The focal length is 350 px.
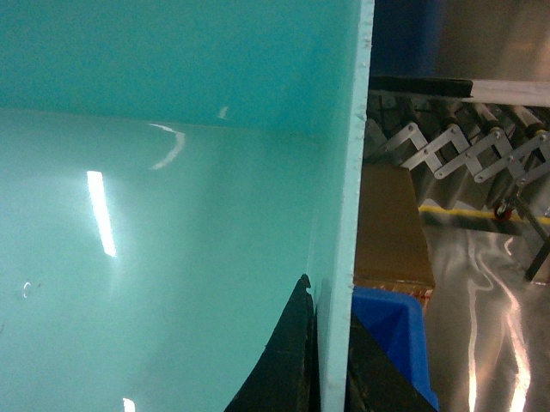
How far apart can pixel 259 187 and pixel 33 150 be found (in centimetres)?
13.3

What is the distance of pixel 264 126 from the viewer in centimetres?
19.3

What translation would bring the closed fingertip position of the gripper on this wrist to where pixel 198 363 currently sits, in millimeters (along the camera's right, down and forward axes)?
(-47, 47, 57)

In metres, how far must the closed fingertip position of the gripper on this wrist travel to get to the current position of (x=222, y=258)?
0.081

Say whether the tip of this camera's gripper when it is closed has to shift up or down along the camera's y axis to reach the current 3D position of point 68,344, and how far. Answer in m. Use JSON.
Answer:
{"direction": "down", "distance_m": 0.040}

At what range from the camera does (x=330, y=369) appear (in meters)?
0.066

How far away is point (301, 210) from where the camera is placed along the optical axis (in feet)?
0.595

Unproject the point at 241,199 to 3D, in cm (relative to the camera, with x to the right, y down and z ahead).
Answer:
(-2.1, -0.7, 18.3)

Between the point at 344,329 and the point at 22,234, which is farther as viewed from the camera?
the point at 22,234

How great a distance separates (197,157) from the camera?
192 millimetres

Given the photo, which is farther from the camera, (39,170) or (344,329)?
(39,170)

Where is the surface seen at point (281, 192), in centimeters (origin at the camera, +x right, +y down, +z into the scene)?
(0.1, -1.1, 18.4)

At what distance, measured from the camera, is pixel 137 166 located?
191 mm

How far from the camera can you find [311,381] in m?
0.074

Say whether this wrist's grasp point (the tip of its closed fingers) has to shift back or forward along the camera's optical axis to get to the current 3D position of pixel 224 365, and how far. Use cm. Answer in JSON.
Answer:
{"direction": "forward", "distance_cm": 5.6}

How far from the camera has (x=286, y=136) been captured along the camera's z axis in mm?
195

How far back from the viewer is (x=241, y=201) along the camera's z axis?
0.183 meters

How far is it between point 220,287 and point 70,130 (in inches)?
5.10

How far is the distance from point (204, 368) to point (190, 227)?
2.70 inches

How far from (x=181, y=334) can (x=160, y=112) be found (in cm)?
12.1

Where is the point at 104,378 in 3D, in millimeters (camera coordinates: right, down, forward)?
(-82, 77, 158)

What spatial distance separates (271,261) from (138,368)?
0.079 meters

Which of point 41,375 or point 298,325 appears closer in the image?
point 298,325

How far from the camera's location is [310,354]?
0.072m

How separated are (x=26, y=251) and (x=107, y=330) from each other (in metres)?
0.064
